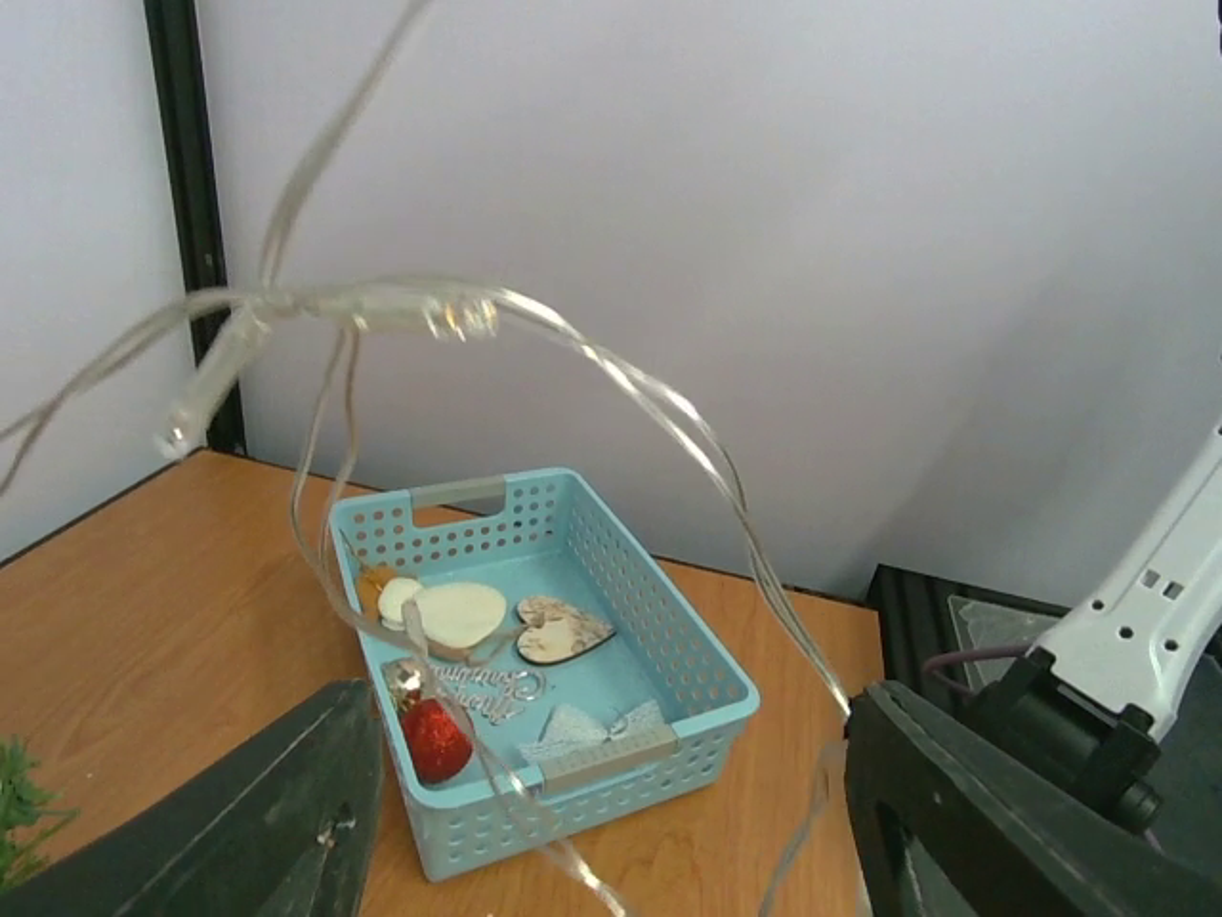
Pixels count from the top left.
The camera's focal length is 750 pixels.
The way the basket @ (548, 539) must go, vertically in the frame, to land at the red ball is down.
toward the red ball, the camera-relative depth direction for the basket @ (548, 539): closer
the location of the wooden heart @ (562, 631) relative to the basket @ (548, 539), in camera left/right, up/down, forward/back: 2 cm right, 6 cm down and 9 cm back
